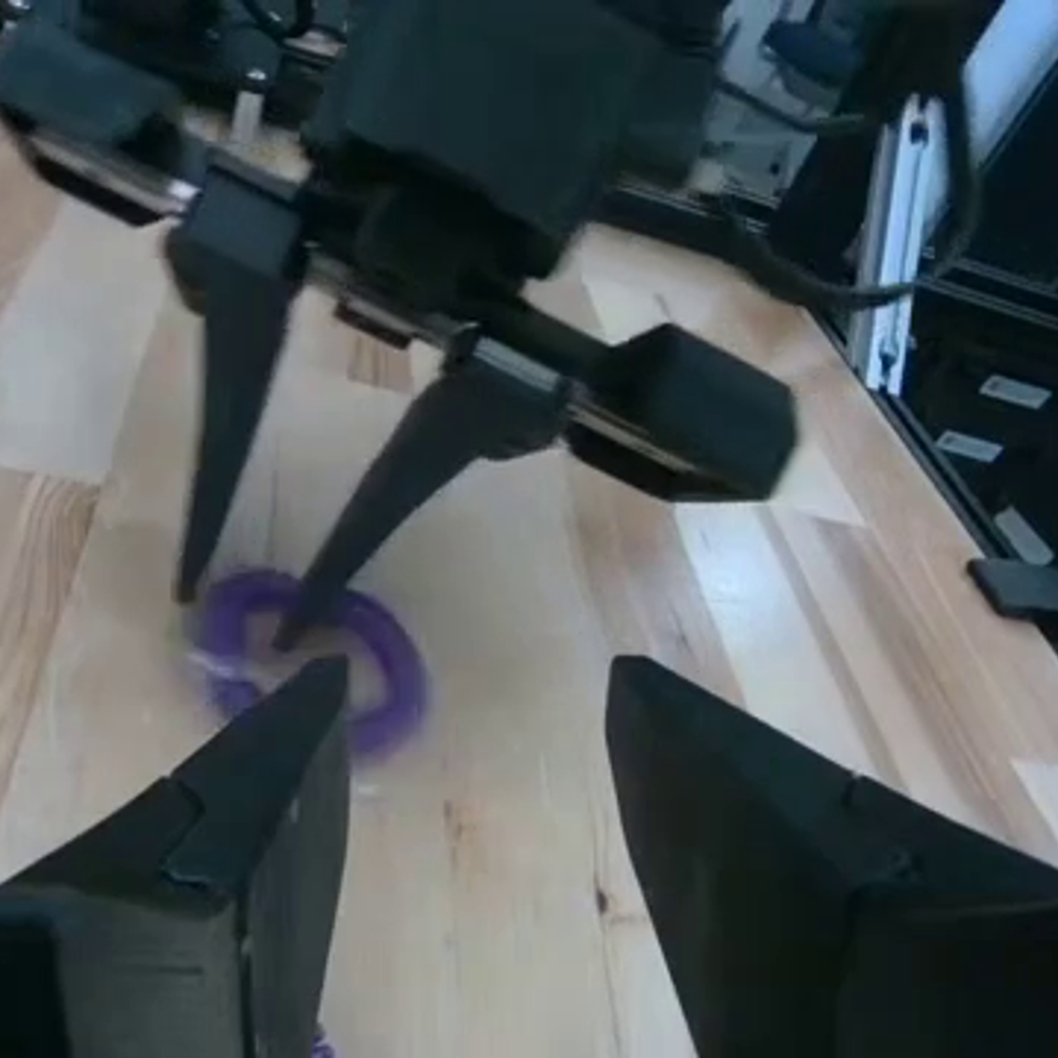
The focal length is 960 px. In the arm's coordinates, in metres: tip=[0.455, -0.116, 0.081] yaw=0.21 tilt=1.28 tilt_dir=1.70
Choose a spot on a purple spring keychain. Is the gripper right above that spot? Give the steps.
Purple spring keychain: at (254, 592)
Spot straight below the gripper: (328, 1050)
Error right in the picture ≈ -0.027 m
Error up in the picture ≈ 0.095 m
Picture right, in the arm's axes = (cos(yaw), sin(yaw)) = (cos(0.21), sin(0.21)) = (0.978, 0.208)
Picture up, in the arm's axes = (-sin(yaw), cos(yaw)) = (-0.208, 0.978)
Move = error right * picture right + error up * picture up = -0.027 * (0.978, 0.208) + 0.095 * (-0.208, 0.978) = (-0.046, 0.087) m
Target = tip + move = (0.455, -0.116) + (-0.046, 0.087) = (0.409, -0.029) m
Length of the move = sqrt((-0.046)^2 + 0.087^2) = 0.098 m
Lined up (within 0.02 m)? 0.098 >= 0.02, so no
